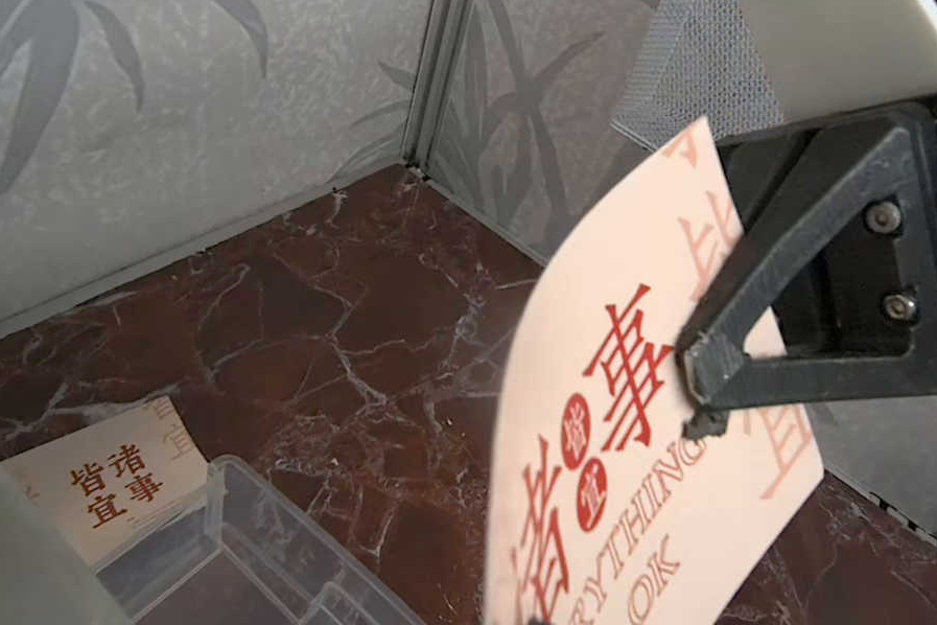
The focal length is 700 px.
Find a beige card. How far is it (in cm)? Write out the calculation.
Location: (109, 481)
Edge pixels: (82, 429), (153, 525)
Size in pixels = √((153 - 82)² + (525 - 429)²) = 119 px
True size ≈ 8.4 cm
Distance from the camera = focal length × true size / size in pixels = 700 × 8.4 / 119 = 49.4 cm
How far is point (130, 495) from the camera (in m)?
0.47
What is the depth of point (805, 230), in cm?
15.7
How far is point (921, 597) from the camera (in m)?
0.61
